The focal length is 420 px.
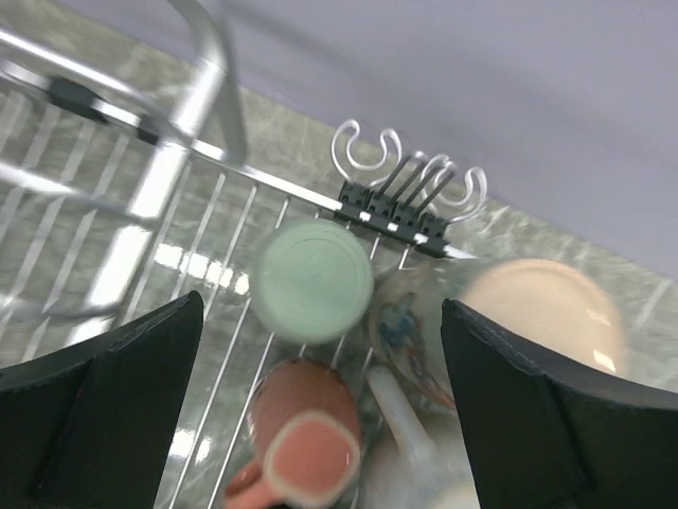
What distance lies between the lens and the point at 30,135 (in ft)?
1.000

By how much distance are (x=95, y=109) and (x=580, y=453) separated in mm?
276

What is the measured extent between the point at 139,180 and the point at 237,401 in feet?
0.607

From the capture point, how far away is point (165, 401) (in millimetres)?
118

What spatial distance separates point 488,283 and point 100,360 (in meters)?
0.135

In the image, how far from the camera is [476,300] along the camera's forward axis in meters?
0.163

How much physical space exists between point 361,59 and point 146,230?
18.8 centimetres

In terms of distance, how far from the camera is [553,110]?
0.766 feet

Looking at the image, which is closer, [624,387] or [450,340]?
[624,387]

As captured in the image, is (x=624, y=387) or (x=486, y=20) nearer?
(x=624, y=387)

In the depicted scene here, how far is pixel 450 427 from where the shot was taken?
22.3 centimetres

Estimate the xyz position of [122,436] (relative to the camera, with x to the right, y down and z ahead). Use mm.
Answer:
(-50, 41, 95)

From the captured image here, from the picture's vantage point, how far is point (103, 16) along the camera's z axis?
31.1cm

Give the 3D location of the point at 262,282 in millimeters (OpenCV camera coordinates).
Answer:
(-33, 11, 183)

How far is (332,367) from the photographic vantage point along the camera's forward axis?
0.330 m

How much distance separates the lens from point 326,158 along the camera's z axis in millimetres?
340

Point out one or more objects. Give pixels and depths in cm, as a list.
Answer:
- dish rack (159,180): 12.8 cm
- small orange-red mug (302,435): 19.7 cm
- pale green mug (313,278): 18.4 cm
- tall beige mug (540,308): 16.3 cm

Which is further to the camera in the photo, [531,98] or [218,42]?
[531,98]
